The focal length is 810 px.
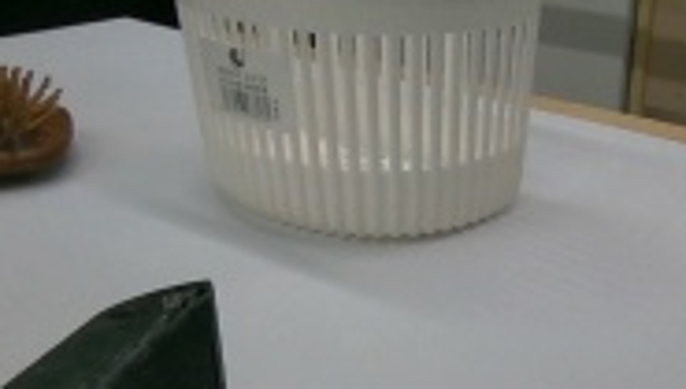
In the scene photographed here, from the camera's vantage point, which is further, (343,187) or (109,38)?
(109,38)

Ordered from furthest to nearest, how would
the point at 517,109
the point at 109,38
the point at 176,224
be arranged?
the point at 109,38 > the point at 176,224 > the point at 517,109

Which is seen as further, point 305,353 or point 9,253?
point 9,253

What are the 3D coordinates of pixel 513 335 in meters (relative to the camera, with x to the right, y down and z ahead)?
(0.056, 0.046, 0.257)

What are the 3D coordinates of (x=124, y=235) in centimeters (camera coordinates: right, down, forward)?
(-8.4, 1.7, 34.3)

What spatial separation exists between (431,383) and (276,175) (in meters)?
0.12

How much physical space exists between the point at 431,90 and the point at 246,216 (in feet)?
0.34

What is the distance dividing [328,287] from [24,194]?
164 mm

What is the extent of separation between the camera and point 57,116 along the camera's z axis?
0.43m

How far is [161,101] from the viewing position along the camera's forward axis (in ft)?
1.70

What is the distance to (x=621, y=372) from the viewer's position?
23.4 centimetres

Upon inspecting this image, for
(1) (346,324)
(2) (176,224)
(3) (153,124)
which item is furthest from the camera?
(3) (153,124)

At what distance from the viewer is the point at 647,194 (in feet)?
1.19

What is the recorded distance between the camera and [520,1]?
0.993 feet

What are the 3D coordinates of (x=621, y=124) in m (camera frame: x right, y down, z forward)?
(0.186, -0.049, 0.524)

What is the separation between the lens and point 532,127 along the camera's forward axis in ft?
1.49

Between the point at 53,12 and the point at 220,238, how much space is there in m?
1.36

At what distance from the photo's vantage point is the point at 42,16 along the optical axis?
1.57m

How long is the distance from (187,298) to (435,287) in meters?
0.21

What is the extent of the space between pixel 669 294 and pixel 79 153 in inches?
11.64

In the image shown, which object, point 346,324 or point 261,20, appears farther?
point 261,20

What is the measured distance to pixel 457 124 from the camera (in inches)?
12.18

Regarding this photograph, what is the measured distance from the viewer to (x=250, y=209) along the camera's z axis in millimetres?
355
